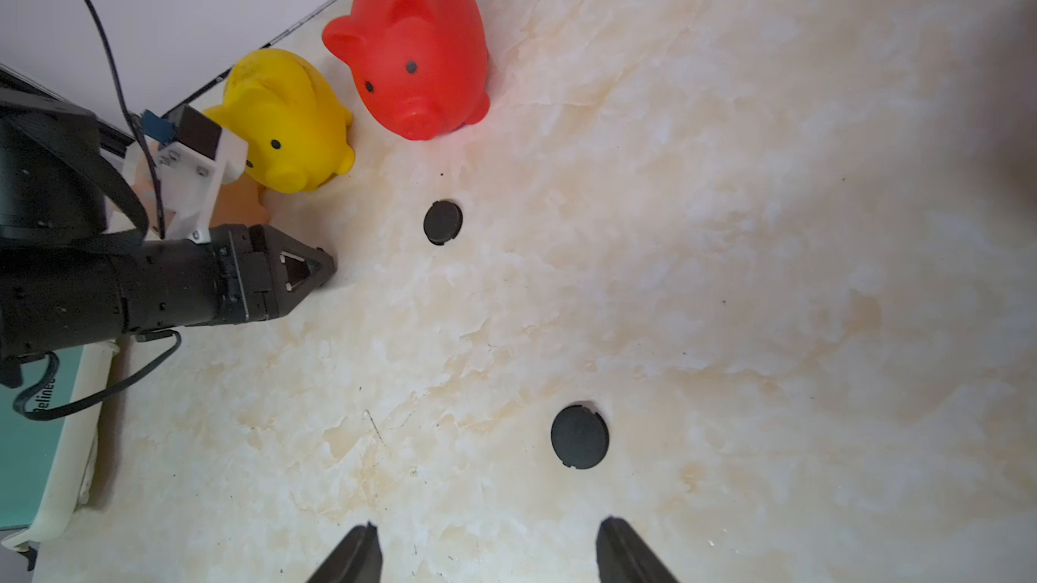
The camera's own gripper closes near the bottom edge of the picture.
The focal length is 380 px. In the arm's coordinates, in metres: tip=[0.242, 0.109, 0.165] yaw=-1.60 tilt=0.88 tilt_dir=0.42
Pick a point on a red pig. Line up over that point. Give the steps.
Red pig: at (421, 71)
Spot straight below the gripper: (610, 495)
Error right in the image: about -0.089 m
Error up in the image: about 0.257 m
Image right, in the arm's axes = (cos(yaw), sin(yaw)) = (cos(-1.60), sin(-1.60)) = (-0.029, -1.000)
Image up, in the arm's axes = (-sin(yaw), cos(yaw)) = (1.000, -0.029)
Move = error right * image right + error up * image up = -0.089 * (-0.029, -1.000) + 0.257 * (1.000, -0.029) = (0.260, 0.082) m
Target = tip + move = (0.242, 0.109) + (0.260, 0.082) = (0.502, 0.191) m
Distance to move = sqrt(0.260^2 + 0.082^2) = 0.273 m
Lined up before the move (within 0.02 m)? 0.273 >= 0.02, so no
